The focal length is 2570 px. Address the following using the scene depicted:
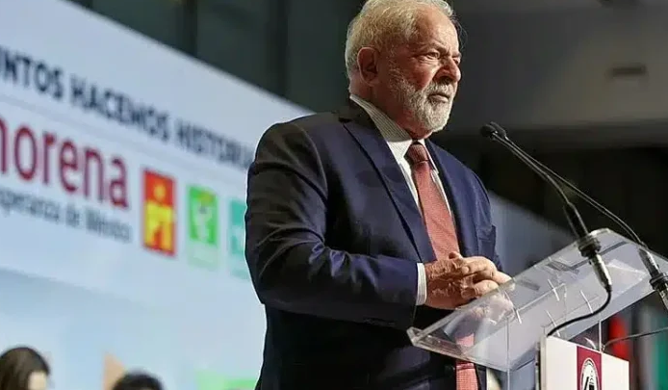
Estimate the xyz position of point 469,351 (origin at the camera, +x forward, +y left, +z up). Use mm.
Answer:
(3719, -196, -226)

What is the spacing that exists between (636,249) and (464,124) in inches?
523

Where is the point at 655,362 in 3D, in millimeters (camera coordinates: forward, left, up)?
(18702, -2339, -1221)

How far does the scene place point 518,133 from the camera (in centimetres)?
1705

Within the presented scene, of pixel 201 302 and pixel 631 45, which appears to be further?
pixel 631 45

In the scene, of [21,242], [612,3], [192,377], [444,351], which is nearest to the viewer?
[444,351]

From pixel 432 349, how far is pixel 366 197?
15.9 inches

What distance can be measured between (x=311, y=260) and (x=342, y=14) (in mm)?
11764

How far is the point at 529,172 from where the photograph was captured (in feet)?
62.0

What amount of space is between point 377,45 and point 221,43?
28.5 feet

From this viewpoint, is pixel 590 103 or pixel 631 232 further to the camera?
pixel 590 103

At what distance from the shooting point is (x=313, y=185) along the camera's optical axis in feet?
12.6

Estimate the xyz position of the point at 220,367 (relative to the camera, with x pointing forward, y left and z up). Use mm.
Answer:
(9702, 428, -652)

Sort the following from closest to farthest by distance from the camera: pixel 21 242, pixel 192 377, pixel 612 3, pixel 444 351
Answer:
pixel 444 351 → pixel 21 242 → pixel 192 377 → pixel 612 3

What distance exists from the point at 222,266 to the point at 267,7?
4.22 metres

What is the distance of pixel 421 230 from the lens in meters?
3.92

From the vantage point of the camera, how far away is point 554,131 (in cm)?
1680

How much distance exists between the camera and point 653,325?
1833 centimetres

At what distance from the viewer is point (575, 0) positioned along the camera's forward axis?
53.4 ft

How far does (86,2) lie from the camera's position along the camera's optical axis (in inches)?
421

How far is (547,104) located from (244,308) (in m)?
6.85

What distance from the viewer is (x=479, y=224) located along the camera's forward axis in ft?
13.9

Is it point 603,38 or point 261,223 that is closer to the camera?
point 261,223
